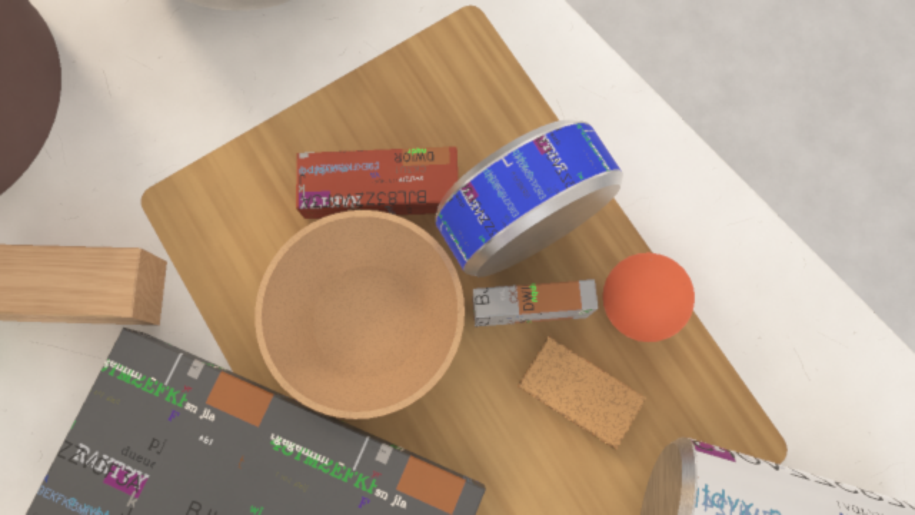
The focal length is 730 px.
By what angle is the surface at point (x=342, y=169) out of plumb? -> 90 degrees
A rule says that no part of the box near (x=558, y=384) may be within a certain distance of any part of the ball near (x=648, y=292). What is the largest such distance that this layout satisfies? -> 2.1 cm
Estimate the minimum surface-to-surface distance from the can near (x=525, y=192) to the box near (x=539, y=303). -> 0.6 cm
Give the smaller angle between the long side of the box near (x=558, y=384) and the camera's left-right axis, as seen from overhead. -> 33 degrees
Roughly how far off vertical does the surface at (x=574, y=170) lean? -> 71 degrees
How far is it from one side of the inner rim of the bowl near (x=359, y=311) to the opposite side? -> 9.1 cm
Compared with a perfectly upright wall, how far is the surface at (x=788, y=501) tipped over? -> 56 degrees
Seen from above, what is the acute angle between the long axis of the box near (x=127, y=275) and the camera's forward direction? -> 85 degrees
